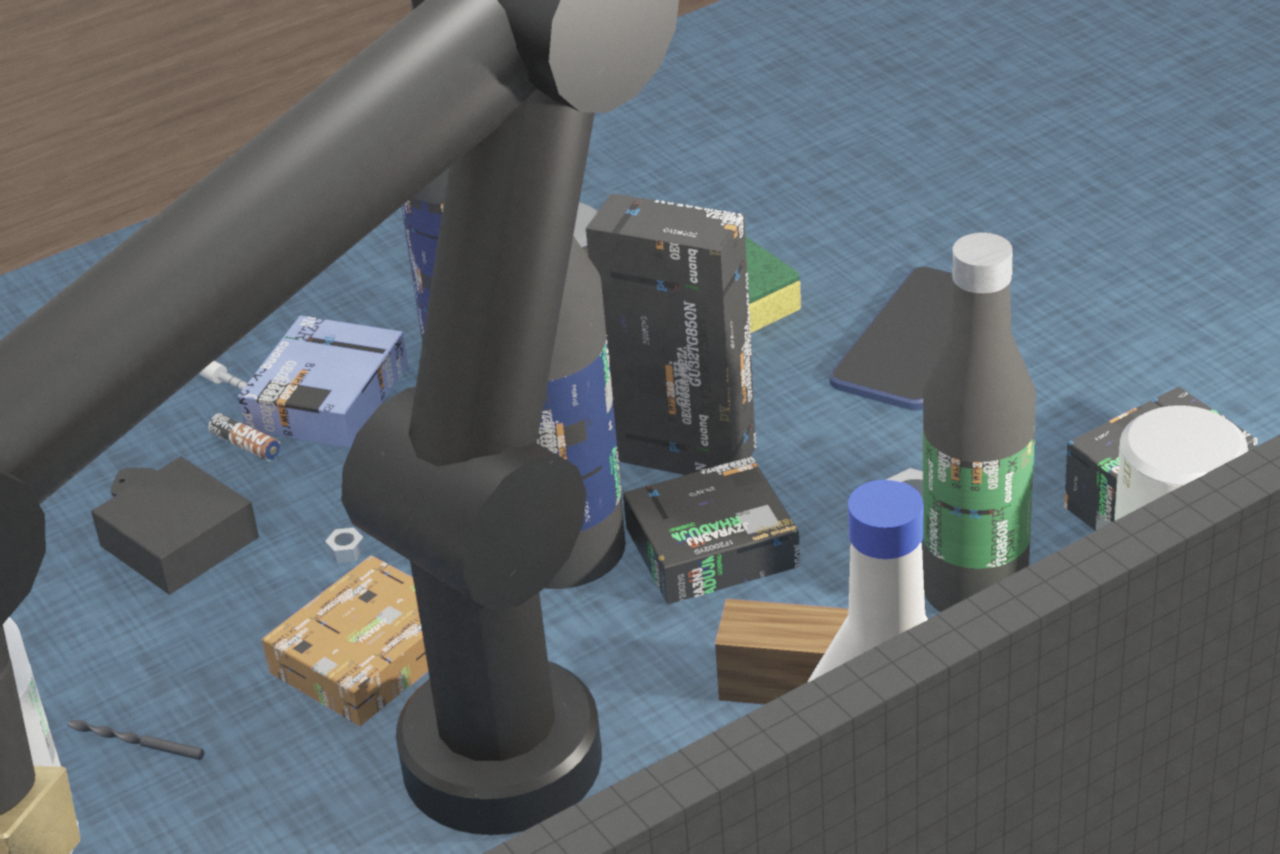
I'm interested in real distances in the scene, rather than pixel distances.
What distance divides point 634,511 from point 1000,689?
70.1 cm

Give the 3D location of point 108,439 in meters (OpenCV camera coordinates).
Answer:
(-0.221, 0.005, 1.017)

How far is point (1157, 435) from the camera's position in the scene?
1.29 meters

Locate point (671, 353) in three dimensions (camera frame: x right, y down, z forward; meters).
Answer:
(0.018, -0.043, 1.433)

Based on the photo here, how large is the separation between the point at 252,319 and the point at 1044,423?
2.059 ft

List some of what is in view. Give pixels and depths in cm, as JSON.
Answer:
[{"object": "box", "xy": [323, 381], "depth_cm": 154.3}]

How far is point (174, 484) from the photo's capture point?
1469mm

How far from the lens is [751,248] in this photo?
1627 mm

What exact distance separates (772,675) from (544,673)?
135 mm

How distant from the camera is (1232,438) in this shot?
1288 mm

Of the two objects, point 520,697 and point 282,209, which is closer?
point 282,209

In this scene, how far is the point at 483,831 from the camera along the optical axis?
126.0cm

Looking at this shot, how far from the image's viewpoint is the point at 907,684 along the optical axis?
27.69 inches

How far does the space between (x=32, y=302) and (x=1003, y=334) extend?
740 mm

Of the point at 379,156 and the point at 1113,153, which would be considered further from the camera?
the point at 1113,153

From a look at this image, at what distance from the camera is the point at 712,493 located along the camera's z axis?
4.685 ft

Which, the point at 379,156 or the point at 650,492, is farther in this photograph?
the point at 650,492

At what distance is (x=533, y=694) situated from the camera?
1.25 m
